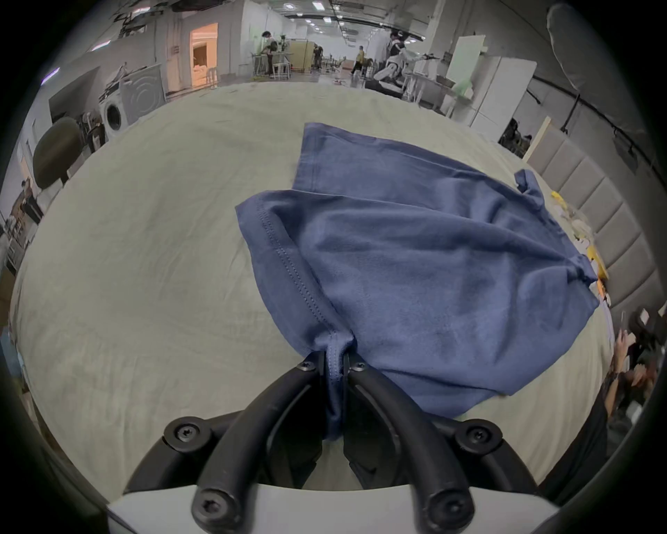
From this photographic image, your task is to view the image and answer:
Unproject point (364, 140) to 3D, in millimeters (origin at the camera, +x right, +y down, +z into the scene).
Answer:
(40, -165, 221)

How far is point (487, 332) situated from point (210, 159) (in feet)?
1.019

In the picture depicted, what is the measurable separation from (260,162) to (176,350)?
0.572 feet

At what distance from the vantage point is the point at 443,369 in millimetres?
107

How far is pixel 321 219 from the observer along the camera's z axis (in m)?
0.146

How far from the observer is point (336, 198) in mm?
150

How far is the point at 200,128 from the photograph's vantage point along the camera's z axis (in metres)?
0.221

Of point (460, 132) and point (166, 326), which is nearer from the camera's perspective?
point (166, 326)

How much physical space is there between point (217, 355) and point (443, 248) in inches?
6.97

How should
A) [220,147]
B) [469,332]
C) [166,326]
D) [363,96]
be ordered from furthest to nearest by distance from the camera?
1. [363,96]
2. [220,147]
3. [469,332]
4. [166,326]

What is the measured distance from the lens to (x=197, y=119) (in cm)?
24.9

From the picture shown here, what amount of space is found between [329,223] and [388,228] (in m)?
0.046

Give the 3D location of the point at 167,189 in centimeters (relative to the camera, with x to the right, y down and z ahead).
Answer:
(-16.5, -7.8, 14.1)

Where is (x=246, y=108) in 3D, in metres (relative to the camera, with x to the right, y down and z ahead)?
(-0.167, -0.306, 0.276)

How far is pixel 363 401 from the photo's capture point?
6.5 centimetres

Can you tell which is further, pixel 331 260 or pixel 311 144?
pixel 311 144

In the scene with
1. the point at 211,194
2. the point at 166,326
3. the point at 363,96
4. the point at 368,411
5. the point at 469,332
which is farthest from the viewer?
the point at 363,96

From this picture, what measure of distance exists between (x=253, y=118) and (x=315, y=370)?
35.1 centimetres

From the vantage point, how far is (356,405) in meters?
0.069

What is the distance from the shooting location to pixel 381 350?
11.2cm

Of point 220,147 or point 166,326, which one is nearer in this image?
point 166,326

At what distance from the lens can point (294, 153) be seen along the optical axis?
18.4 centimetres

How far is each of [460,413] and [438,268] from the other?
0.113 meters
